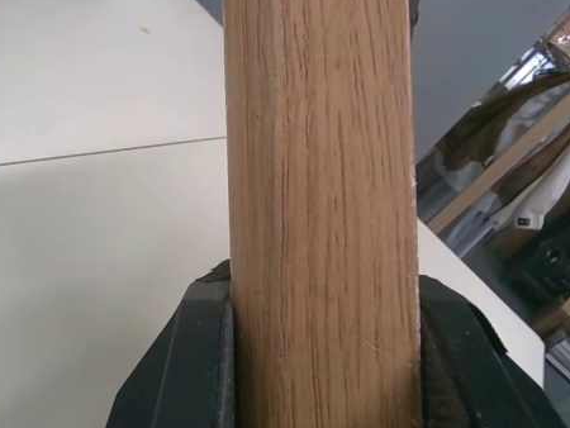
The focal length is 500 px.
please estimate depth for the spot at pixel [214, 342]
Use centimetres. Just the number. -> 7.1
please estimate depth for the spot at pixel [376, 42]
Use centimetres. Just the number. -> 8.3
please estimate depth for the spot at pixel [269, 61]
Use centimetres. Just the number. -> 8.1
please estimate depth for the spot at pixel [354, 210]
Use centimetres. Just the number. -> 7.6
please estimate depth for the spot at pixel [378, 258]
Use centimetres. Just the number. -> 7.5
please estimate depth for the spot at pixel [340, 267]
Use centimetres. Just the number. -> 7.4
